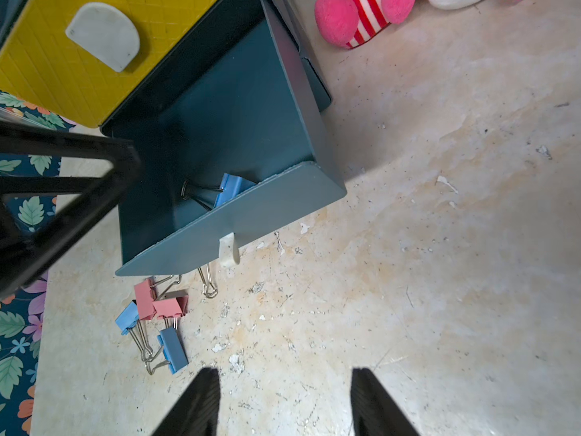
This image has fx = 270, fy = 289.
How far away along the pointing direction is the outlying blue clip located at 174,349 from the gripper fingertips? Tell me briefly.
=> Around 178 mm to go.
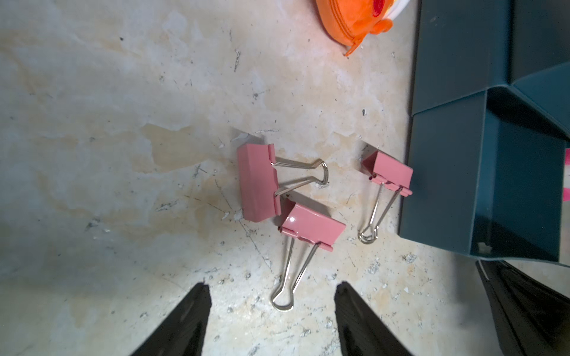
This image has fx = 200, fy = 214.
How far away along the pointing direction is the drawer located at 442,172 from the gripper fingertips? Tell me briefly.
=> Around 105 mm to go.
